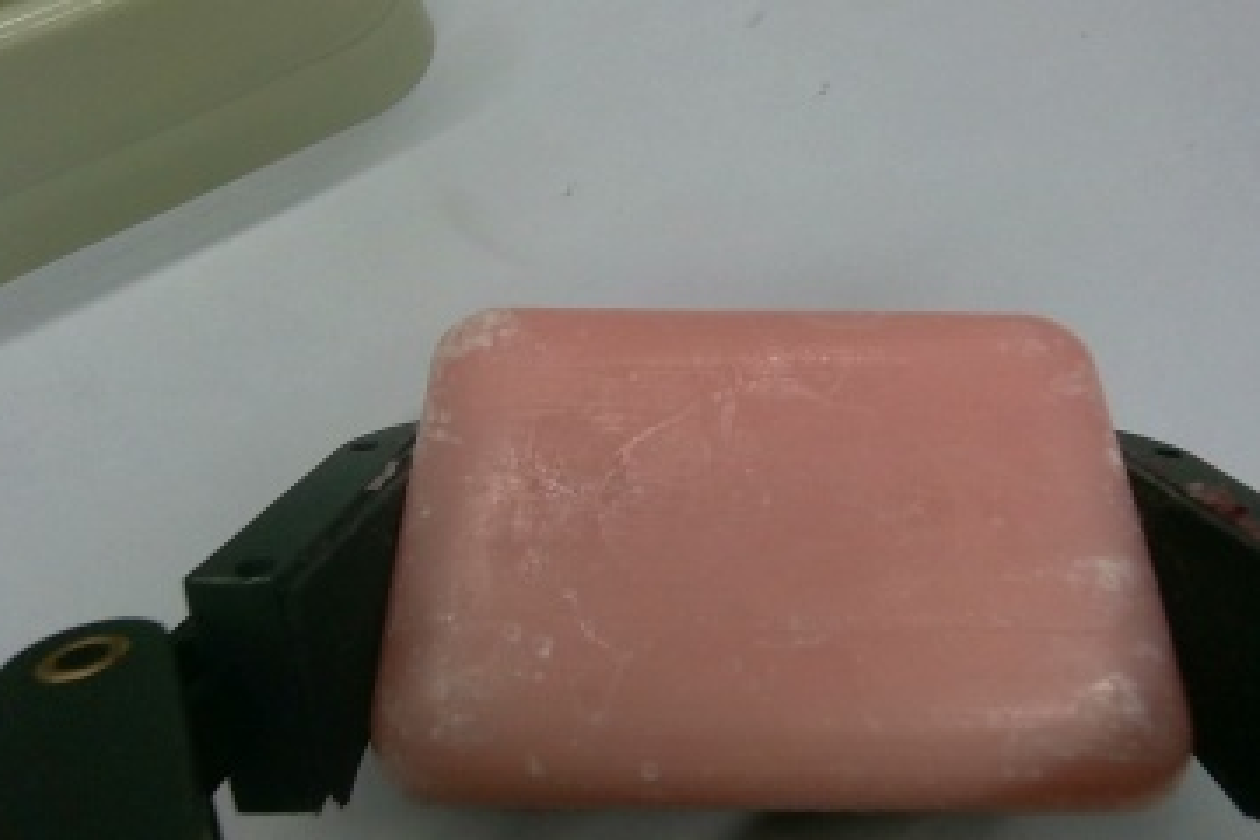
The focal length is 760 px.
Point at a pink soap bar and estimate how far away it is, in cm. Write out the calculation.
Position in the image: (775, 582)
Opposite edges: (400, 560), (1146, 560)
Size in pixels = 1146 − 400 = 746 px
True size ≈ 7.1 cm
Depth = focal length × true size / size in pixels = 760 × 7.1 / 746 = 7.2 cm
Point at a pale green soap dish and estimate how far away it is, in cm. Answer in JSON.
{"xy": [117, 103], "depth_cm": 11.3}
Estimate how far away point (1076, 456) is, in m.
0.075
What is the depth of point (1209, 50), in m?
0.145
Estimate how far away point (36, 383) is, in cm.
11.5
